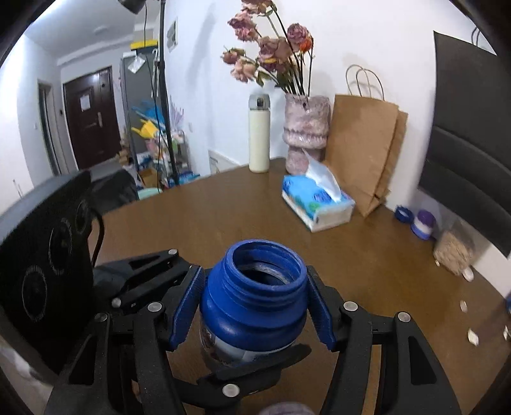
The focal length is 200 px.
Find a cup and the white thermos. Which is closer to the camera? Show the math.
Cup: pixel (255, 300), depth ≈ 8.0 cm
White thermos: pixel (259, 137), depth ≈ 51.9 cm
Comparison: 8.0 < 51.9
Closer to the camera: cup
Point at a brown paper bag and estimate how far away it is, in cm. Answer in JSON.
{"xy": [364, 150], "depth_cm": 37.1}
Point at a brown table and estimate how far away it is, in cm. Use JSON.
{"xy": [255, 207], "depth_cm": 42.6}
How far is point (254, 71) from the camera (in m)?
0.421
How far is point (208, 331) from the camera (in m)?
0.091
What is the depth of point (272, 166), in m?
0.619
